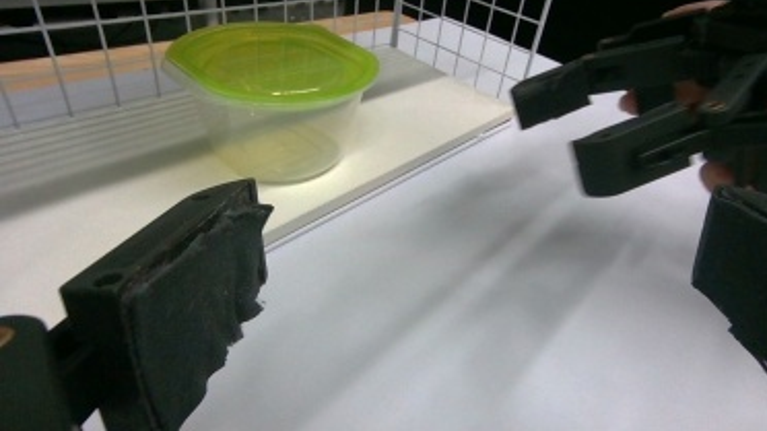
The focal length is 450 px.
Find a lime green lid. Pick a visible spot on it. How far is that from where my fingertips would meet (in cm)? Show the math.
Where the fingertips would meet: at (475, 213), depth ≈ 11.4 cm
Lime green lid: at (275, 64), depth ≈ 26.1 cm
Ahead = object depth − fingertip depth = 26.1 − 11.4 = 14.7 cm
Right of the fingertips ≈ -10.4 cm
Down from the fingertips ≈ -7.7 cm
Straight-line distance = √(ahead² + right² + down²) = √(14.7² + (-10.4)² + (-7.7)²) = 19.6 cm
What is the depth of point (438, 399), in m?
0.18
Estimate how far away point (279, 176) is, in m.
0.25
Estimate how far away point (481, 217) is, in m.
0.29
